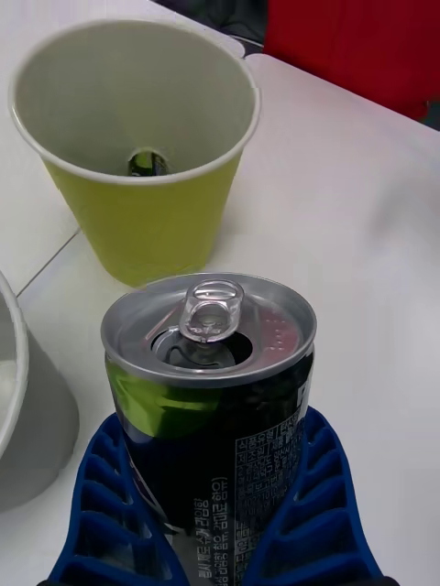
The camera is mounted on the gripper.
The image puts the surface at (117, 261) at a depth of 39.7 cm.
The direct distance between the surface at (391, 265) and the surface at (82, 186) works out to 43.9 cm.
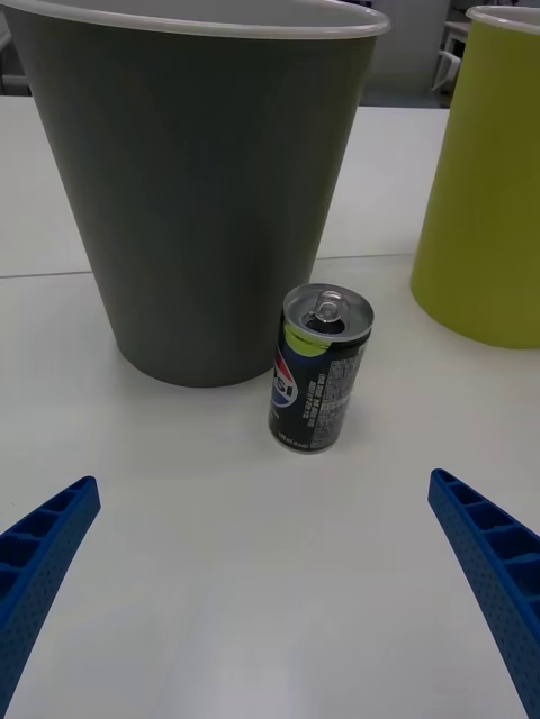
The image puts the gray bin located at (203, 190) at a depth of 22.1 cm.
The direct distance between the gray bin located at (203, 190) and the surface at (176, 446) works out to 16.7 cm.
